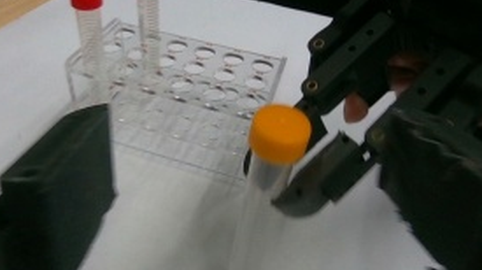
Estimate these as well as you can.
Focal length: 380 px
[request] Which way, rightward or leftward in the camera's view, must the red cap at 86,0 be slid to knock into the orange cap at 281,125?
[reply] rightward
[request] If a function returns true when its first argument is farther from the camera, does `check(the orange cap at 281,125, the red cap at 86,0)` return true?
[reply] no
[request] Shifting my gaze from the red cap at 86,0 to the orange cap at 281,125 in this shot, do my eyes move left or right?
[reply] right
[request] Suppose both were swapped for identical balls at the same spots. Which ball would appear tinier, the red cap at 86,0 or the orange cap at 281,125?
[reply] the red cap
